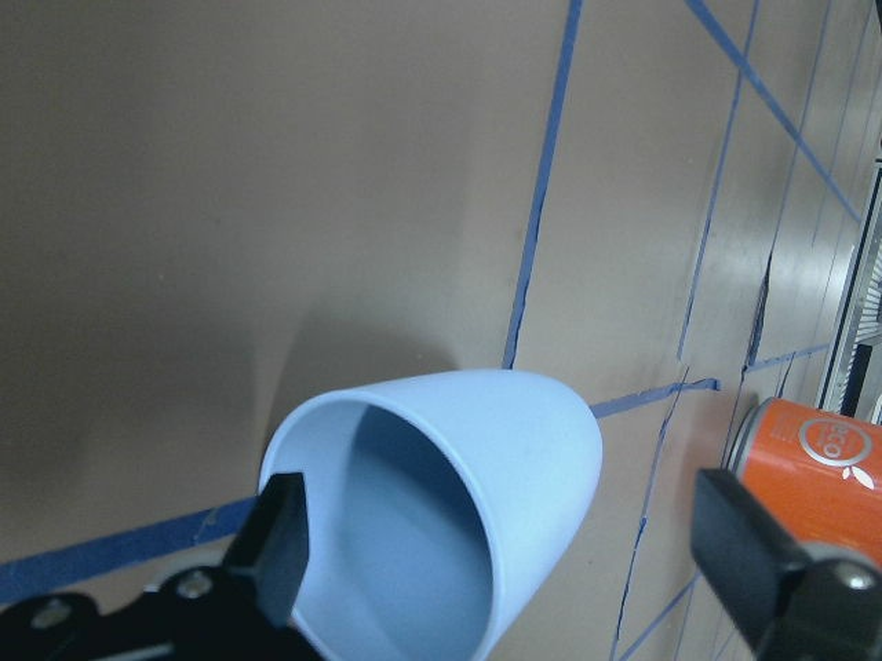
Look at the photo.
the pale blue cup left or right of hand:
left
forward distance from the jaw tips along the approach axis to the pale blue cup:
0.032 meters
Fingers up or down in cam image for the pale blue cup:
down
